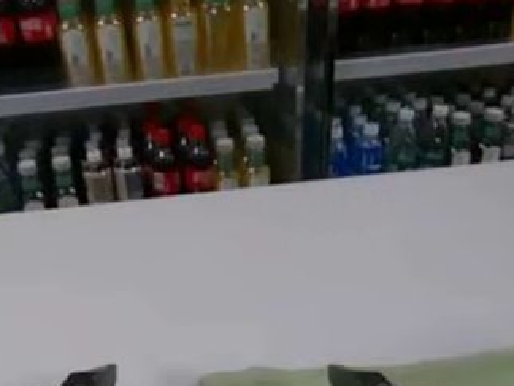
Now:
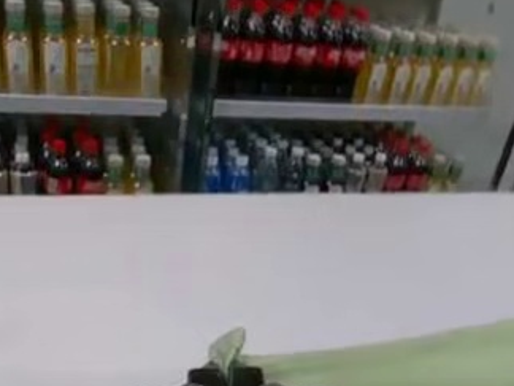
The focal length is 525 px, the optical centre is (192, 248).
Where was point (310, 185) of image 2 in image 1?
[457, 150]
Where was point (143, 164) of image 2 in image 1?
[256, 146]
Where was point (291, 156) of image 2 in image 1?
[431, 117]
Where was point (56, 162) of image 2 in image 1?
[160, 154]
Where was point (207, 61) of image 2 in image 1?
[322, 16]
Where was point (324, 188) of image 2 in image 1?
[476, 153]
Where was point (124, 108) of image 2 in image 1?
[230, 85]
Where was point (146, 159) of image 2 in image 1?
[259, 140]
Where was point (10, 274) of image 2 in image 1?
[85, 318]
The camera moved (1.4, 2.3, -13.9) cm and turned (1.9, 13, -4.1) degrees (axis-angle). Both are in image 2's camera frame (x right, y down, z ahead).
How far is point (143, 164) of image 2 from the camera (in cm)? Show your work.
Same point in image 1: (256, 146)
Lens distortion: small
With the camera's turn undone = (256, 146) rotated by (-1.9, -13, 4.1) degrees = (143, 165)
Shift in y = 165 - 164 = 1 px, too small to triangulate
Depth by eye ≈ 131.0 cm
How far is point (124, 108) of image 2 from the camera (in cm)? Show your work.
Same point in image 1: (230, 85)
Lens distortion: small
With the camera's turn undone = (230, 85) rotated by (-1.9, -13, 4.1) degrees = (121, 102)
Shift in y = 102 - 108 = -6 px, too small to triangulate
Depth by eye ≈ 121.0 cm
